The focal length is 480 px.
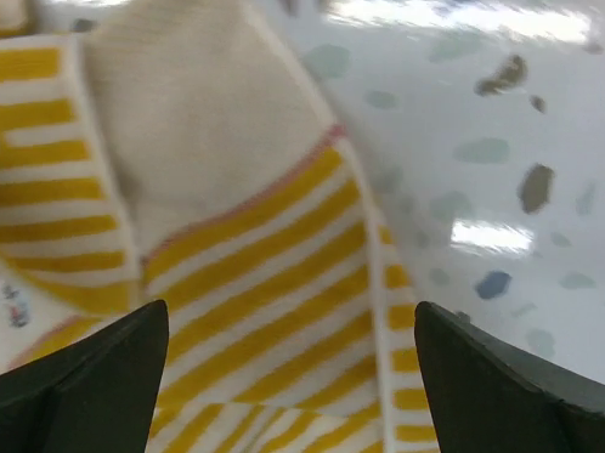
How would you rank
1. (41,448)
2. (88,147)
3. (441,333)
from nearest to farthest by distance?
(41,448)
(441,333)
(88,147)

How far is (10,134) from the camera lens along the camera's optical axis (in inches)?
6.78

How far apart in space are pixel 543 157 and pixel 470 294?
66 mm

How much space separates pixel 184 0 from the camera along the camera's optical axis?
185mm

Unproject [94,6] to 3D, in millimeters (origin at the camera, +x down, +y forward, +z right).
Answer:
(-94, 208, -90)

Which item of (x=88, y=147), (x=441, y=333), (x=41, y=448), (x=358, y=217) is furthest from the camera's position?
(x=358, y=217)

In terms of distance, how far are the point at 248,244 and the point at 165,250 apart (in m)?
0.034

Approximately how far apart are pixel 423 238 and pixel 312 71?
8.6 cm

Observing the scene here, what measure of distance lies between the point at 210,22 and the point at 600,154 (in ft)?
0.543

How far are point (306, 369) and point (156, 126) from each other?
116 mm

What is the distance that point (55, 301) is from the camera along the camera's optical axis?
200 millimetres

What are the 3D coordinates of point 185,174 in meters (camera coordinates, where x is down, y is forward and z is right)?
(-0.022, 0.202, -0.049)

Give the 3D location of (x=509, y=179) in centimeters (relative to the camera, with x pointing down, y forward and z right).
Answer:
(-1.9, 20.1, 8.6)

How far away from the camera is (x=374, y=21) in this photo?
19.2cm

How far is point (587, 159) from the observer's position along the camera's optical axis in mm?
193

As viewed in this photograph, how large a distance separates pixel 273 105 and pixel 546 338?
0.162 m

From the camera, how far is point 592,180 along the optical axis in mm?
195

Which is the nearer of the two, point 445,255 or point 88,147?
point 88,147

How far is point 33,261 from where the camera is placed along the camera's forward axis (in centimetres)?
18.8

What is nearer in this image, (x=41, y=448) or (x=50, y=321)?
(x=41, y=448)

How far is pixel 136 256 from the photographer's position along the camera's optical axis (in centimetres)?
19.5

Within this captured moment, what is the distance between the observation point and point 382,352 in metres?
0.184

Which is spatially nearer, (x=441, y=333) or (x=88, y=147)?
(x=441, y=333)
